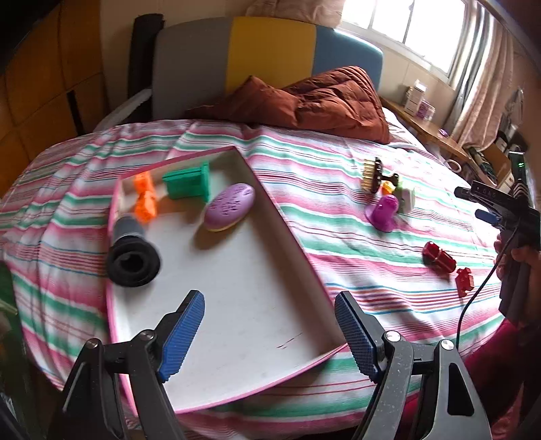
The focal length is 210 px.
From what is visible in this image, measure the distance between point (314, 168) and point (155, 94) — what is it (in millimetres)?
920

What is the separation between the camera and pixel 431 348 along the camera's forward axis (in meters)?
0.060

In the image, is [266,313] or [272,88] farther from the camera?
[272,88]

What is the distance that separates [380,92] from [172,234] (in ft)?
4.748

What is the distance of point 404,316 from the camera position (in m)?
0.189

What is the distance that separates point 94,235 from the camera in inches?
8.30

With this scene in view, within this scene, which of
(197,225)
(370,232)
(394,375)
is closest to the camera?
(394,375)

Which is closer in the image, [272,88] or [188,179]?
[188,179]

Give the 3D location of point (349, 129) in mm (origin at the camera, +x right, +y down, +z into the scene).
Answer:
(194, -261, 429)

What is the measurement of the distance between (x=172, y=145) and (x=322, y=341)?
0.390 meters

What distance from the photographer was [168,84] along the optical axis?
691mm

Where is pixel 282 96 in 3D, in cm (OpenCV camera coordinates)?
(2.8, -30.2, 37.4)

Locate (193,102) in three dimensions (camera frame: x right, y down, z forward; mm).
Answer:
(-353, -627, 777)

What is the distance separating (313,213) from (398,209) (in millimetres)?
163

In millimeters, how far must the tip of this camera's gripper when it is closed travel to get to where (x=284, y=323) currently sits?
68

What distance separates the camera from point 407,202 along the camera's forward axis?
0.931 ft

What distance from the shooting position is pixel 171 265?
0.199m

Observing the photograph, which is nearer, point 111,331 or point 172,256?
point 111,331

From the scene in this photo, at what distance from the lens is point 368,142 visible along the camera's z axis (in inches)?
18.33

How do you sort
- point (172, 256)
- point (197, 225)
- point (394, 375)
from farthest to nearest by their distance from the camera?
point (197, 225), point (172, 256), point (394, 375)

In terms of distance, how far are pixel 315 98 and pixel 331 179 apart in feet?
1.051

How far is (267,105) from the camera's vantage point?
367 mm

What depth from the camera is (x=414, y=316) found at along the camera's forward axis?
186mm

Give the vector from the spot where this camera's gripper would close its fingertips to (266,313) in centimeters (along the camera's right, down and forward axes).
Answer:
(-0.2, 3.6, 5.3)

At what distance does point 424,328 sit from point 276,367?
181mm

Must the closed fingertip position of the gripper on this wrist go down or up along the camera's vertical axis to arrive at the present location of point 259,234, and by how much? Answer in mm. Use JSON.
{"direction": "up", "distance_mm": 37}

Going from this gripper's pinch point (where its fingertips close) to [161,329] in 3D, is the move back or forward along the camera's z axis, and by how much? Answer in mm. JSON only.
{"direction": "back", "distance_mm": 56}
